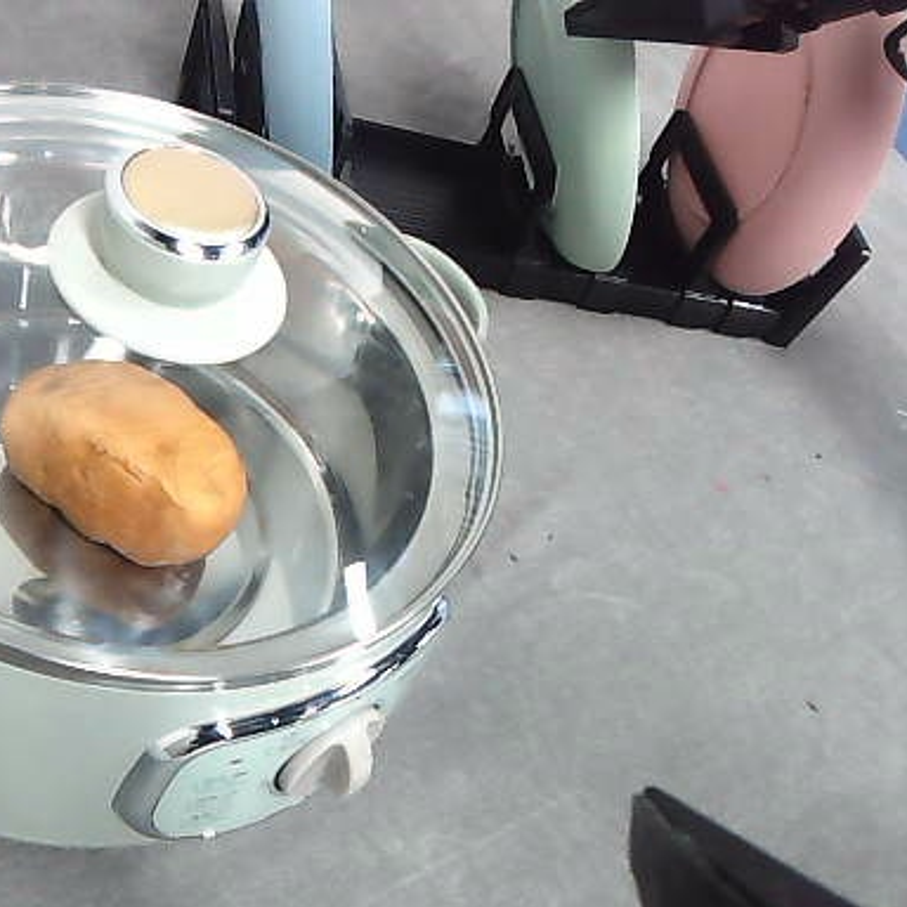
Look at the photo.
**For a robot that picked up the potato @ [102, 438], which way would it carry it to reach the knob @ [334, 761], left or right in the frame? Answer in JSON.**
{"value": "right"}

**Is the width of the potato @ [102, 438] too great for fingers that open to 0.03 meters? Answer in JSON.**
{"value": true}

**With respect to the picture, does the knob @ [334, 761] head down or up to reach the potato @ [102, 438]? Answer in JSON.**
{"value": "up"}

